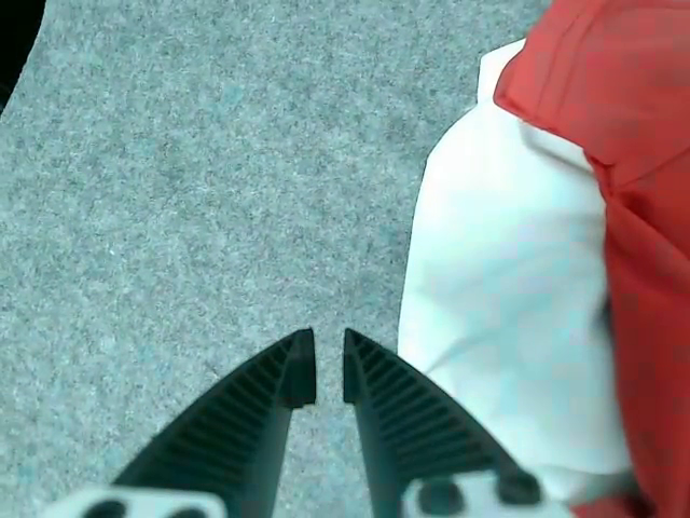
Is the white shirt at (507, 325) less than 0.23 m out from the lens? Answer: Yes.
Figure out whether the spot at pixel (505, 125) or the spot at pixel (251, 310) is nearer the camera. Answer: The spot at pixel (505, 125).
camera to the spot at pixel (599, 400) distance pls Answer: 0.145 m.
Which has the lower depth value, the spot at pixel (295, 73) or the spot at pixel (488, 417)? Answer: The spot at pixel (488, 417).
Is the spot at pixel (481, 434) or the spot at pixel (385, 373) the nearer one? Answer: The spot at pixel (481, 434).
